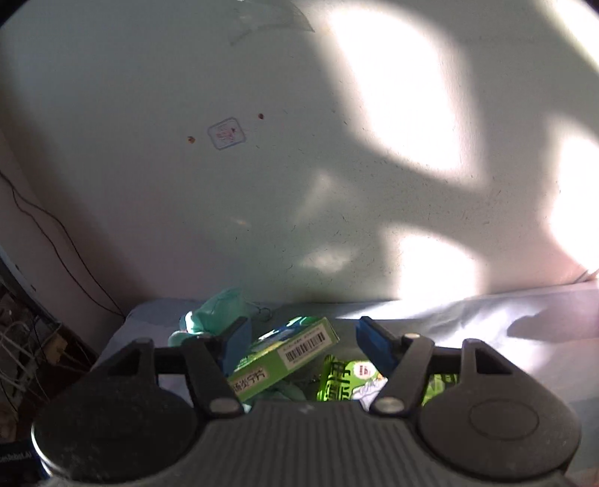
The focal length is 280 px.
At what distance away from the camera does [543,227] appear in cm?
18.4

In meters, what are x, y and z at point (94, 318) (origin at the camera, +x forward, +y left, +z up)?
(0.536, 0.510, -0.149)

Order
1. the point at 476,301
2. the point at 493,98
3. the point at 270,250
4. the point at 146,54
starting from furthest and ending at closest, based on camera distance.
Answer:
the point at 270,250
the point at 476,301
the point at 146,54
the point at 493,98

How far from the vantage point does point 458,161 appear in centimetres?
18.2

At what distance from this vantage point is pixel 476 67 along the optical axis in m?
0.132

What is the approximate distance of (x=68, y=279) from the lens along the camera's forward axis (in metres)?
0.487

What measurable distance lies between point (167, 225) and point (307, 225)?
189mm

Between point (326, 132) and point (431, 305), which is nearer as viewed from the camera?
point (326, 132)

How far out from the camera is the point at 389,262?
0.266m

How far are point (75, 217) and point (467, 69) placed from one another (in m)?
0.609

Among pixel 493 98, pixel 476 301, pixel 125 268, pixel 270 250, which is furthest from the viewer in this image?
pixel 125 268

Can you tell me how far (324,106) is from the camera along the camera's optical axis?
0.187 m

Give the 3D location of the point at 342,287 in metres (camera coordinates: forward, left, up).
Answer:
(0.309, -0.040, -0.034)

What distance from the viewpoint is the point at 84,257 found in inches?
19.42

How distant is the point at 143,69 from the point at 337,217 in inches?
9.41

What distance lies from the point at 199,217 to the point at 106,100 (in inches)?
7.33

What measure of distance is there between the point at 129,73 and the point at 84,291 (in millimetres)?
543

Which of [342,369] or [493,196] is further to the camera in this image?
[342,369]

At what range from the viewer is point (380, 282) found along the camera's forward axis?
28.7 cm

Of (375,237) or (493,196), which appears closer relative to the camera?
(493,196)

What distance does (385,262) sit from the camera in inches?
10.59

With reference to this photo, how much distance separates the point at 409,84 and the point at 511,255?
0.175 metres

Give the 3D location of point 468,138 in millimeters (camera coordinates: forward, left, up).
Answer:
(167, -116, 84)
